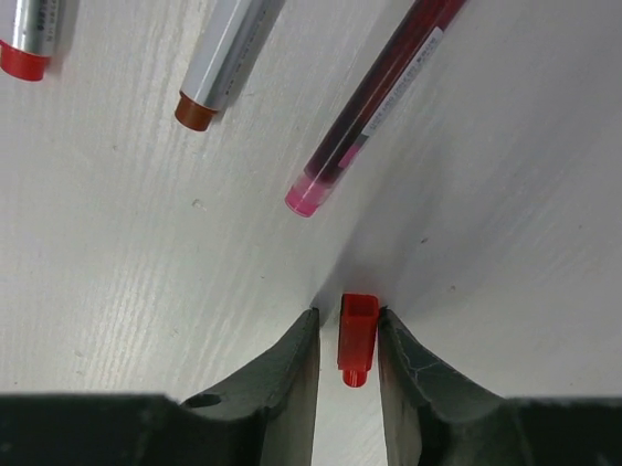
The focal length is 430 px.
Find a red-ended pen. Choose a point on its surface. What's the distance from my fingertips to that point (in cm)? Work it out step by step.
Where the fingertips would meet: at (348, 315), depth ≈ 14.9 cm
Red-ended pen: at (418, 33), depth ≈ 10.0 cm
Forward = object depth − fingertip depth = 10.0 − 14.9 = -4.9 cm
Right of the fingertips ≈ 1.7 cm
Down from the fingertips ≈ -7.1 cm
Total distance = √(forward² + right² + down²) = √((-4.9)² + 1.7² + (-7.1)²) = 8.8 cm
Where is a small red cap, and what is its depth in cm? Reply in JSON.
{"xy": [359, 308], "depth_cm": 14.1}
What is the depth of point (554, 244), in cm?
13.4
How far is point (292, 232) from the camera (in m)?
0.135
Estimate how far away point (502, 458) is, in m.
0.037
